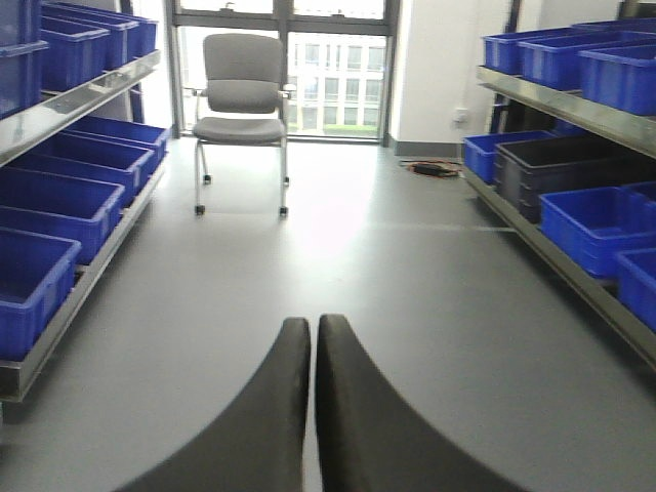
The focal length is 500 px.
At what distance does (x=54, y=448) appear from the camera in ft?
4.089

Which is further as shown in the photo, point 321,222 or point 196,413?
point 321,222

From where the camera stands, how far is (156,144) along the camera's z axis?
249.1 cm

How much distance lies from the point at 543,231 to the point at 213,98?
6.170 ft

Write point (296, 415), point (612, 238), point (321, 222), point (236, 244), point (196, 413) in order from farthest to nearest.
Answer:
point (321, 222)
point (236, 244)
point (612, 238)
point (196, 413)
point (296, 415)

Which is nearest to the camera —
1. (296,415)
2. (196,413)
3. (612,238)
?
(296,415)

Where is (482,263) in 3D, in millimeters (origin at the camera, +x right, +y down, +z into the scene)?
(723, 174, 2239)

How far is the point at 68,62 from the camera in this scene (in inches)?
56.92

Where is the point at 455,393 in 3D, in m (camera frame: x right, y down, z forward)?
(0.400, 0.489, 1.482)

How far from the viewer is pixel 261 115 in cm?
301.7

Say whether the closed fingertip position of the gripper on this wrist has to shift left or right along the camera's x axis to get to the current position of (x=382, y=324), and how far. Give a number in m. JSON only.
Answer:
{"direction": "right", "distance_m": 0.229}

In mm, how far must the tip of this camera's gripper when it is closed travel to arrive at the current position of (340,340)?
19

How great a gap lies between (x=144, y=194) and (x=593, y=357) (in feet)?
6.118

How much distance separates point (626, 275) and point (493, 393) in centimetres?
52.7

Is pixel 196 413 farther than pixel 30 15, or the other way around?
pixel 196 413

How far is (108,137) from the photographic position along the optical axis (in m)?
2.341

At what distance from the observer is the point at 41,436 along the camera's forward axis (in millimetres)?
1278

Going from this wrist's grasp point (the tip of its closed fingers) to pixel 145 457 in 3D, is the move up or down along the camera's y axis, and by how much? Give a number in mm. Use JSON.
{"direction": "down", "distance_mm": 533}

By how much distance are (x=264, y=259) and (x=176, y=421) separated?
940 millimetres

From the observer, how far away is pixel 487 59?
2630 millimetres

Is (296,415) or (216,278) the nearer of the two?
(296,415)

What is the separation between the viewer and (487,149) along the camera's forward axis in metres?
2.713

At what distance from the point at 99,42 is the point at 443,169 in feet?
7.855

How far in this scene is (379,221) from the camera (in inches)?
103.77

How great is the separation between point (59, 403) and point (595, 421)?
1.446m

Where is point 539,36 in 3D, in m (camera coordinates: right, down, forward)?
(1.033, -0.876, 2.386)

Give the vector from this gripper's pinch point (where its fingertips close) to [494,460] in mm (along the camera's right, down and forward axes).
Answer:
(435, 552, 1142)
